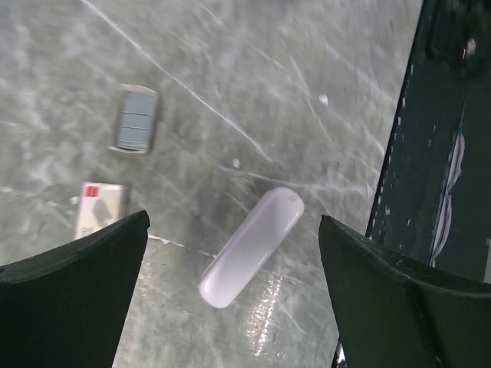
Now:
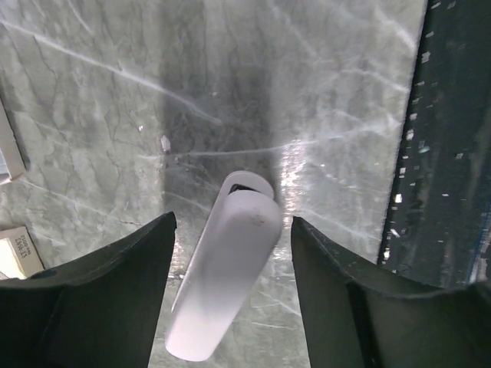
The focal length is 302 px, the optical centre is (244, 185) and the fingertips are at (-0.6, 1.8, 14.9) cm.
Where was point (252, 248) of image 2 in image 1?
[284, 217]
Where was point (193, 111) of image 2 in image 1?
[258, 150]
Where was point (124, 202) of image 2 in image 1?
[197, 191]
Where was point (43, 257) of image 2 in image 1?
[128, 211]
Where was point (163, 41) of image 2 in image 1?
[253, 111]
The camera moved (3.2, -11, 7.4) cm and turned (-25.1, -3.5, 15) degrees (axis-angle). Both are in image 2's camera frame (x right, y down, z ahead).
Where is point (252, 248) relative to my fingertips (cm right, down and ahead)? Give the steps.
In image 1: (284, 217)
Lens distortion: small
With the camera's turn undone = (284, 217) rotated by (25.1, 3.5, -15) degrees = (295, 67)
Disparity in y = 67 - 248 = -181 px
Pixels from centre = 67 - 185 = -118 px
Depth = (focal length · move down - pixels from centre · move ahead) / disparity = (302 · (-11) - (-118) · 7.4) / (-181) = (-3322 - (-873.2)) / (-181) = -2448.8 / (-181) = 13.5 cm
Right of the camera = (x - centre x) · depth / focal length = (252 - 244) · 13.5 / 302 = 0.4 cm
Down from the camera = (y - centre y) · depth / focal length = (248 - 185) · 13.5 / 302 = 2.8 cm
From the fingertips = (right, down, depth) - fingertips = (0.4, 2.8, 13.5) - (-0.6, 1.8, 14.9) = (1.0, 1.0, -1.4) cm
Would closing now pinch that exact spot? yes
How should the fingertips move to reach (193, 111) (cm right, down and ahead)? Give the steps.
In image 1: (258, 150)
Lens distortion: small
With the camera's turn undone = (258, 150) rotated by (25.1, 3.5, -15) degrees = (250, -6)
Disparity in y = -6 - 111 = -117 px
Pixels from centre = -6 - 185 = -191 px
Depth = (focal length · move down - pixels from centre · move ahead) / disparity = (302 · (-11) - (-191) · 7.4) / (-117) = (-3322 - (-1413.4)) / (-117) = -1908.6 / (-117) = 16.3 cm
Right of the camera = (x - centre x) · depth / focal length = (193 - 244) · 16.3 / 302 = -2.8 cm
Down from the camera = (y - centre y) · depth / focal length = (111 - 185) · 16.3 / 302 = -4.0 cm
From the fingertips = (right, down, depth) - fingertips = (-2.8, -4.0, 16.3) - (-0.6, 1.8, 14.9) = (-2.2, -5.8, 1.4) cm
Would closing now pinch that exact spot? no
